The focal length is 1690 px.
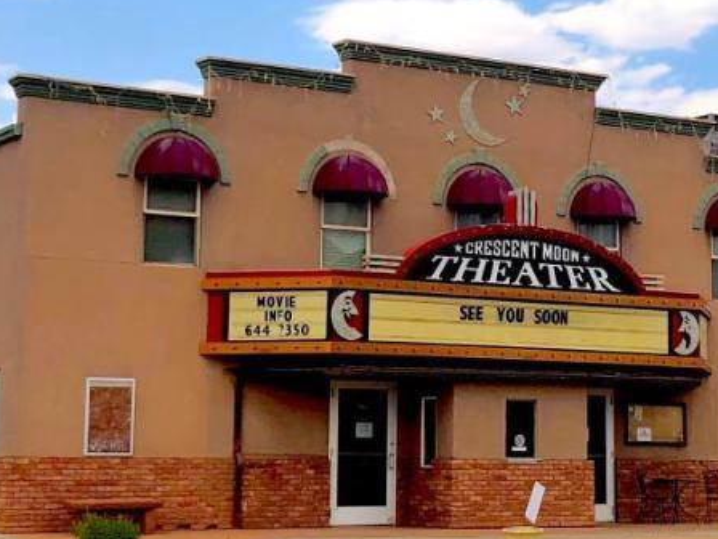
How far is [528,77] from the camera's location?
97.0 feet

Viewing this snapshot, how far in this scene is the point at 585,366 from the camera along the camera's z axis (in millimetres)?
27568

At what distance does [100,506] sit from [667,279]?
11.3 metres

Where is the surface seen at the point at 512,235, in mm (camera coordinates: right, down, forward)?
(2468, -554, 27144)

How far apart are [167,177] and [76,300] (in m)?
2.36

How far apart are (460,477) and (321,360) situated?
2958mm

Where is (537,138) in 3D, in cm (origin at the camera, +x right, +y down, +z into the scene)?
(316, -231, 2970)

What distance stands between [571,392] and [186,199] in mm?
7080

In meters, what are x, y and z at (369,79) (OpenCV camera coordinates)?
(0.18, -3.18, 28.28)

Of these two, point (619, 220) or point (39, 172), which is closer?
point (39, 172)

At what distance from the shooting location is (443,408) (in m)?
27.4

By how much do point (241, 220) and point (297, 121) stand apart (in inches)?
75.7

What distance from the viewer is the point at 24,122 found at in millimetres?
25694

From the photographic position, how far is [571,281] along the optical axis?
2768 cm

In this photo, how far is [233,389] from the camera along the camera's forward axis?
26.8m

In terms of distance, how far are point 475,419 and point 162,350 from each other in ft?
16.6

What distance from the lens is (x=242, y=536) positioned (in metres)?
25.3

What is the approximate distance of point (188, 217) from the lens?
2684cm

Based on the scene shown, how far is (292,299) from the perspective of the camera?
85.5ft
